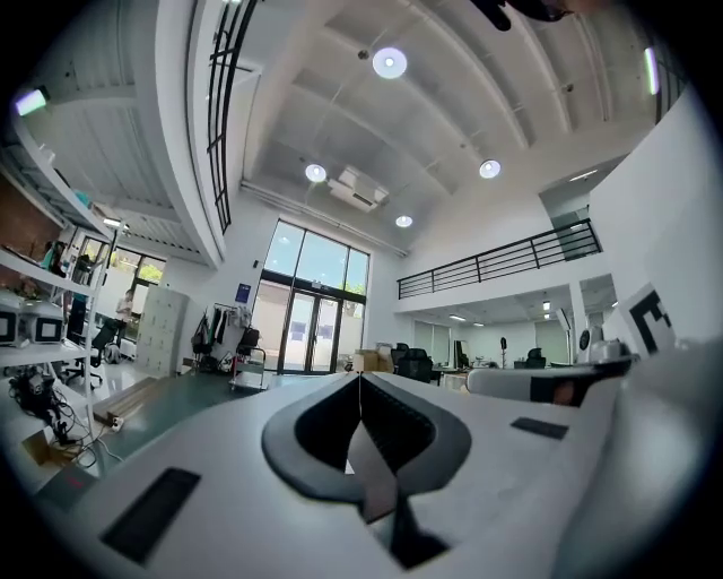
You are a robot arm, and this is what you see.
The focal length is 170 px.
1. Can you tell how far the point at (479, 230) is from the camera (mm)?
4365 millimetres
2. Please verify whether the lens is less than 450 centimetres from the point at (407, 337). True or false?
False
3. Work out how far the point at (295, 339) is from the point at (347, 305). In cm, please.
205.0 centimetres
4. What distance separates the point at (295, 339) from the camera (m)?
4.583 metres
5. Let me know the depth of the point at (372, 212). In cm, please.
623.6 centimetres
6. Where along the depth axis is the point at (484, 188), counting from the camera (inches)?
169.7 inches
